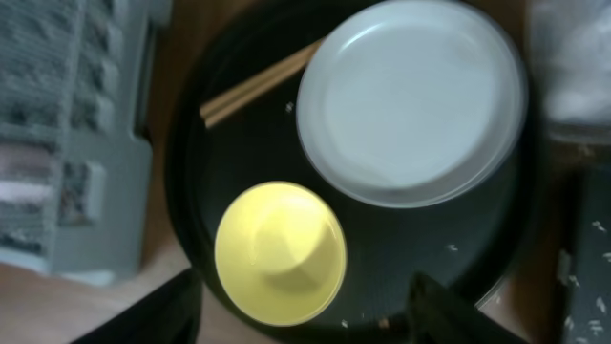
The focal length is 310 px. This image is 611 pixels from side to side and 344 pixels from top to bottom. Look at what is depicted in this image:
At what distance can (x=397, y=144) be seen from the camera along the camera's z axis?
0.289 meters

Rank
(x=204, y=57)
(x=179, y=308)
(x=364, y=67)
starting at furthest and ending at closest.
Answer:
(x=204, y=57) → (x=364, y=67) → (x=179, y=308)

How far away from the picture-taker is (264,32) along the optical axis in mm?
352

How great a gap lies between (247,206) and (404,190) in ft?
0.485

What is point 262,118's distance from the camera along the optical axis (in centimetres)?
34.3

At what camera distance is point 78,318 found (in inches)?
15.93

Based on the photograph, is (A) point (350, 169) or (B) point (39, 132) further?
(B) point (39, 132)

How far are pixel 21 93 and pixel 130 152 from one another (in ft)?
0.477

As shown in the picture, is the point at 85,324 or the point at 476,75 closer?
the point at 476,75

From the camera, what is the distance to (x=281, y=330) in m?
0.310

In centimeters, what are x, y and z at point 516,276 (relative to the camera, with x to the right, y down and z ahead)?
(17.5, 8.7, 25.2)

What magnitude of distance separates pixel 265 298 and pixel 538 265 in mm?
232

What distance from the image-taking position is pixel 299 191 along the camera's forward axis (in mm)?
293

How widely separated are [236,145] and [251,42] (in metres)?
0.121

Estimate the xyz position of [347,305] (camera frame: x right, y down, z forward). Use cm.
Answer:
(4.2, 12.6, 29.1)

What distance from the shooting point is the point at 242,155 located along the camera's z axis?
1.136 ft

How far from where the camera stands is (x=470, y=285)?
0.845 ft
